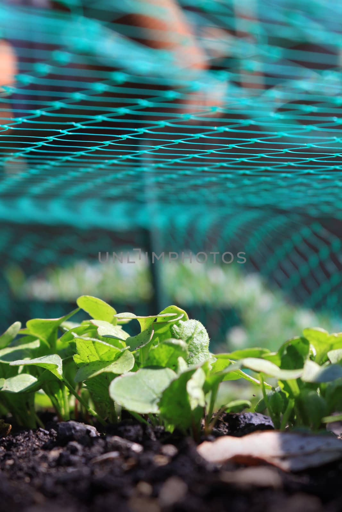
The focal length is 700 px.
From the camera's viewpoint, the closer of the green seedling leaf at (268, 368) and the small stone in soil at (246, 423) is the green seedling leaf.
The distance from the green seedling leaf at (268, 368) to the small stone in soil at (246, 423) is 5 centimetres.
